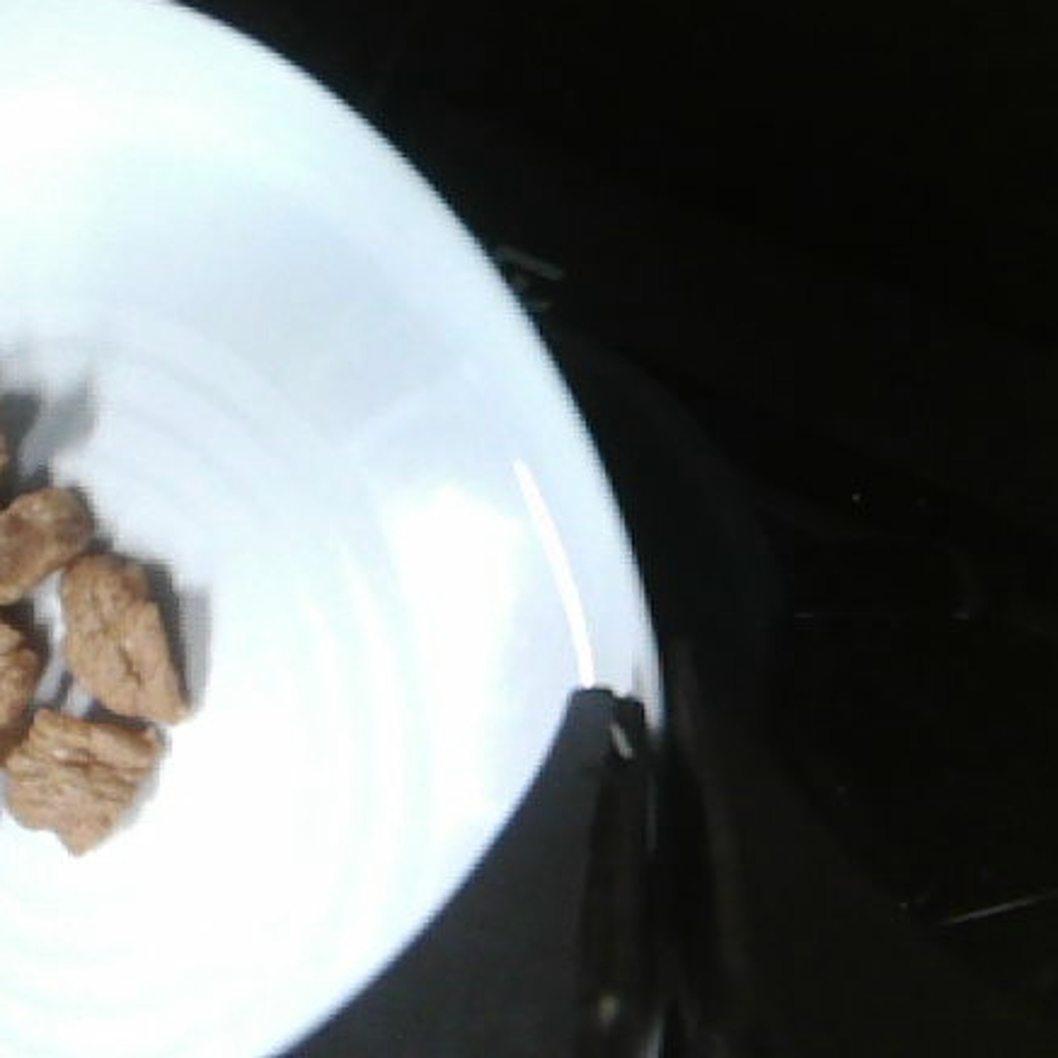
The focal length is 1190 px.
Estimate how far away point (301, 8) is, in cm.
21.5
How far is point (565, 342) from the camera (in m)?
0.20
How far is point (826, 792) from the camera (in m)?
0.19
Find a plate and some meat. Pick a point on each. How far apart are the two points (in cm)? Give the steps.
Plate: at (303, 405), depth ≈ 13.1 cm
Meat: at (76, 768), depth ≈ 14.0 cm
Gap across the image ≈ 5.1 cm
Depth gap = 14.0 - 13.1 = 0.9 cm
Distance = sqrt(gap across the image^2 + depth gap^2) = sqrt(5.1^2 + 0.9^2) = 5.2 cm
